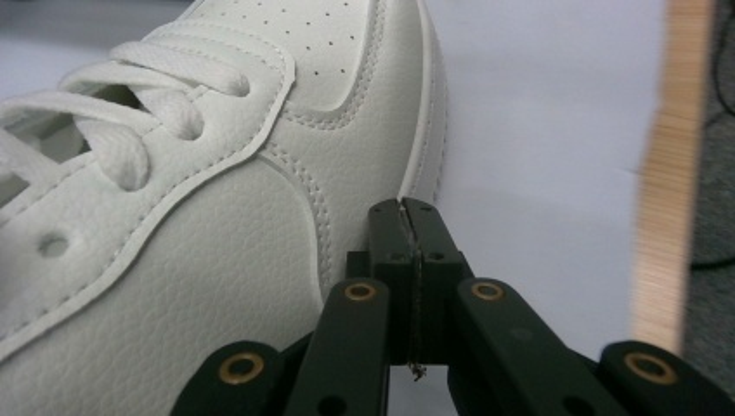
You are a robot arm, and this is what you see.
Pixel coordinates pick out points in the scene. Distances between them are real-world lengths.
The distance from pixel (x=595, y=305) to pixel (x=595, y=319) is 0.4 centimeters.
The distance from pixel (x=645, y=21) to pixel (x=262, y=274) is 17.5 centimeters.
The distance from pixel (x=574, y=236) to pixel (x=526, y=122) is 4.9 centimeters.
Pixel (x=262, y=274) lies at roughly 8.2 centimeters from the camera.
Of pixel (x=595, y=305) and pixel (x=158, y=241), the one in front from the camera's view is pixel (x=158, y=241).
Between pixel (x=595, y=319) and pixel (x=645, y=21), the greater distance from the camera belongs to pixel (x=645, y=21).
From where the picture was taken, pixel (x=574, y=236) is about 12.9 centimeters away.
